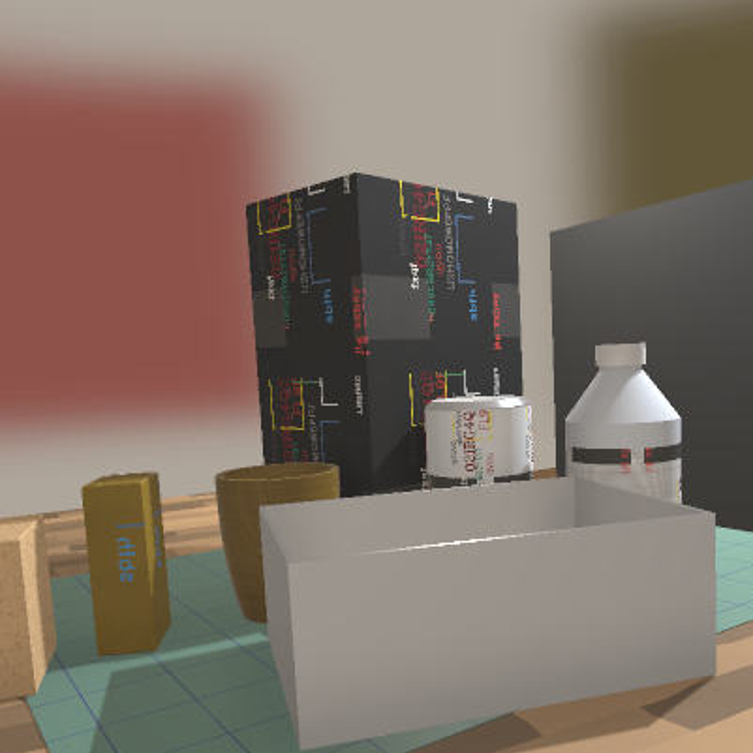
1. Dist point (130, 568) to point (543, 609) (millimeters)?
220
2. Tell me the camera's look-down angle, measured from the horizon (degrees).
1
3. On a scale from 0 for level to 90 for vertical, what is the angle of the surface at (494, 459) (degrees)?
90
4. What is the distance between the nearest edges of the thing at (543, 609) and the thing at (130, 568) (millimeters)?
59
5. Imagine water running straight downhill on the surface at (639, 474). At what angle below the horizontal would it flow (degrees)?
90
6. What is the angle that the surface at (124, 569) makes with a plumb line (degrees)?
0
